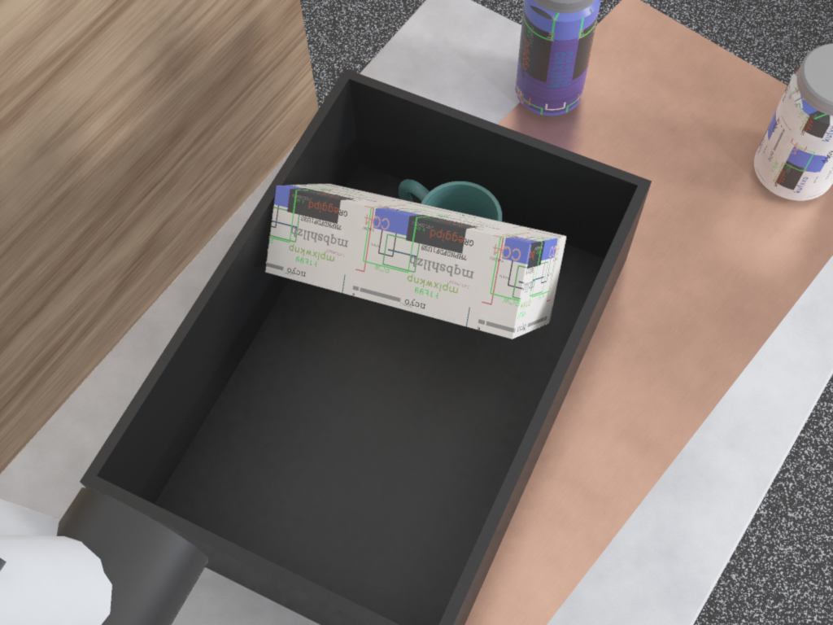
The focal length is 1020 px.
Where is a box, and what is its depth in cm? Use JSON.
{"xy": [416, 257], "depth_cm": 71.9}
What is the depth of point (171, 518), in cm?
65.8
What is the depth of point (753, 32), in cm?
196.9
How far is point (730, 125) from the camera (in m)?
0.935
